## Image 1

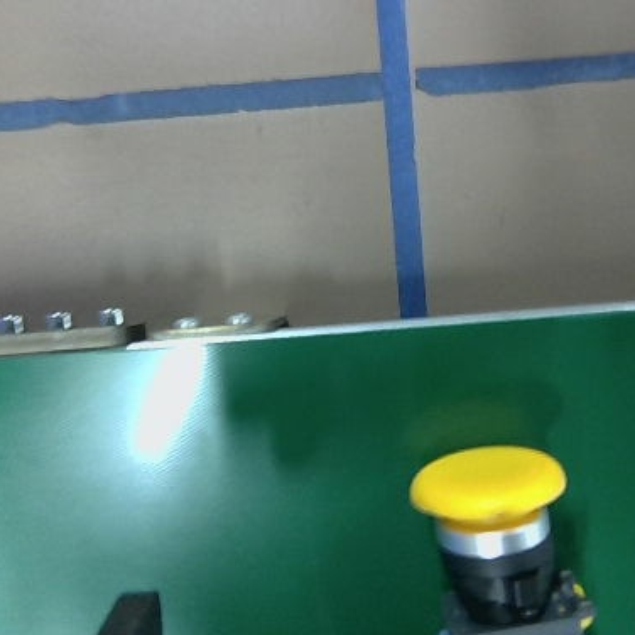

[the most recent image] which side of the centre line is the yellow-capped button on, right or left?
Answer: right
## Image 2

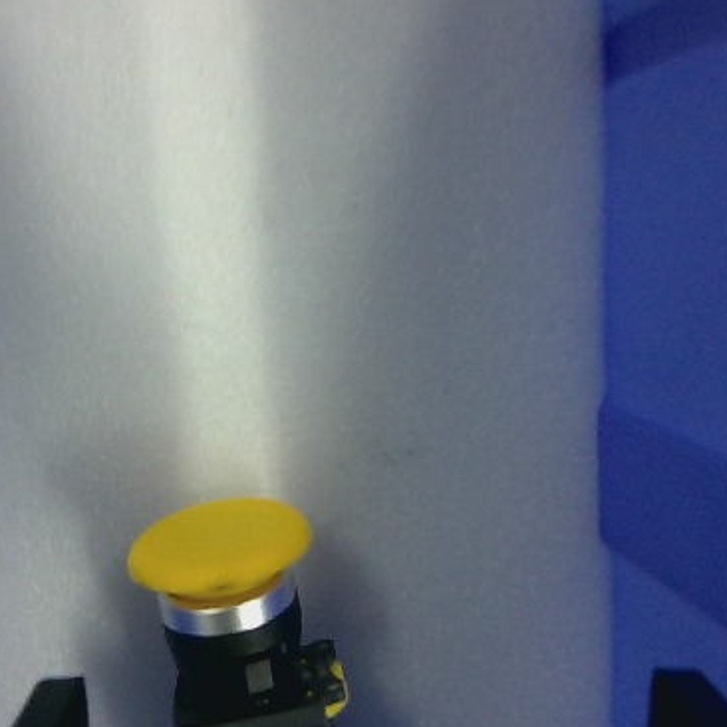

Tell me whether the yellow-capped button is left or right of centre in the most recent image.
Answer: left
